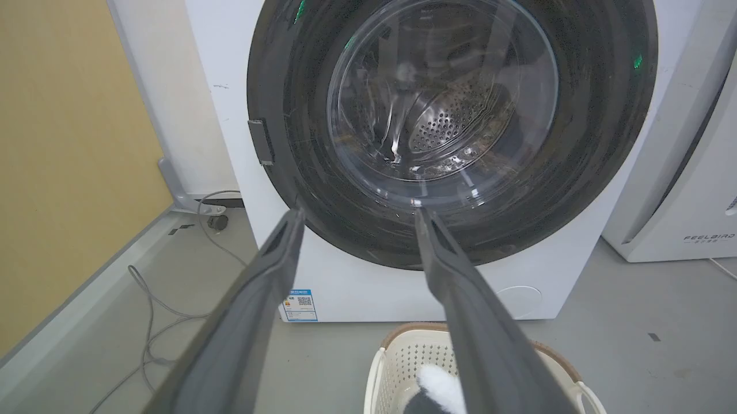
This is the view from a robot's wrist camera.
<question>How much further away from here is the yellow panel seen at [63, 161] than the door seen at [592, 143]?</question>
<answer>About 30.9 cm.</answer>
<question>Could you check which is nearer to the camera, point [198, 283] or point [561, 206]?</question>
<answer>Point [561, 206] is closer to the camera.</answer>
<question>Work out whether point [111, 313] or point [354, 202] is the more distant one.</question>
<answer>Looks like point [111, 313].</answer>
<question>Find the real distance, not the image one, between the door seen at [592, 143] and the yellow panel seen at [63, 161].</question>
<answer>Estimated: 108.5 cm.</answer>
